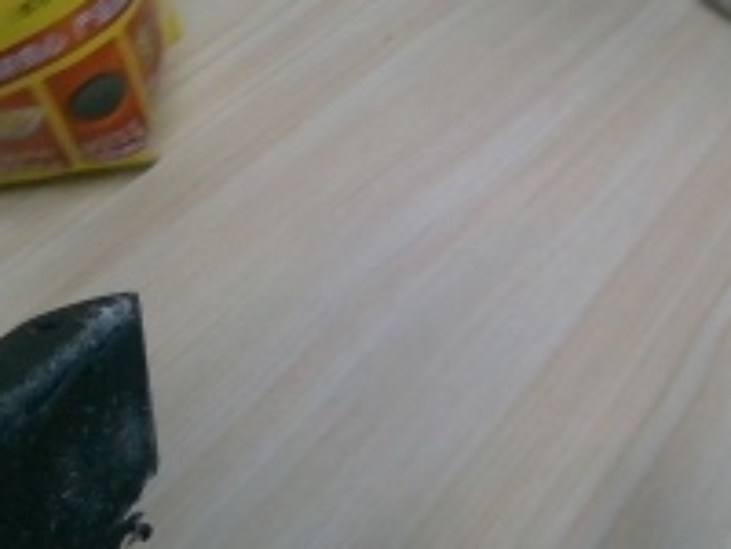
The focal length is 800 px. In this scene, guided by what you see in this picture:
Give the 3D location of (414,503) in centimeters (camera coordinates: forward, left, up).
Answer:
(14.2, -0.9, -4.1)

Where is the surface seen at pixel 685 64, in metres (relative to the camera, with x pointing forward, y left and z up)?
(0.213, -0.090, 0.059)

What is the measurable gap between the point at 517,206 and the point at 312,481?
3.10 inches

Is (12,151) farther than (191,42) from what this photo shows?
No

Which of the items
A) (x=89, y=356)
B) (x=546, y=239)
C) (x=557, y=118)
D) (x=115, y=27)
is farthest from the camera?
(x=557, y=118)

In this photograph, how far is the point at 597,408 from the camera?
152 millimetres

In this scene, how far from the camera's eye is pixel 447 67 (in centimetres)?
21.0

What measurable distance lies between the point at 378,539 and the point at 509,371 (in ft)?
0.138

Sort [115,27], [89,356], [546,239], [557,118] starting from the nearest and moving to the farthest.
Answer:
[89,356], [115,27], [546,239], [557,118]

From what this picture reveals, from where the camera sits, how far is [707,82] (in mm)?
208

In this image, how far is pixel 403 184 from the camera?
0.186 metres

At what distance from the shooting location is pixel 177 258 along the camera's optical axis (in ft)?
0.572

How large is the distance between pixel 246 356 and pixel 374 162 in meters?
0.058

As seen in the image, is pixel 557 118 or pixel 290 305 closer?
pixel 290 305

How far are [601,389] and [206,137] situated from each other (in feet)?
0.358

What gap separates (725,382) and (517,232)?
0.055m

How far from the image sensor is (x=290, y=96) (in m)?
0.204

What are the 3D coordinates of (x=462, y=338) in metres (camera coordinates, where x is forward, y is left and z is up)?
(0.162, -0.020, -0.013)

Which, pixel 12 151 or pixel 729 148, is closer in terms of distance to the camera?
pixel 12 151

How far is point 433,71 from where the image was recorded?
0.210 meters

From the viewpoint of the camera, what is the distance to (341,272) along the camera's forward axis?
0.564ft

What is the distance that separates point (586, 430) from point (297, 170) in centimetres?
8.9

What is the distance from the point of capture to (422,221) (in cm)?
18.0
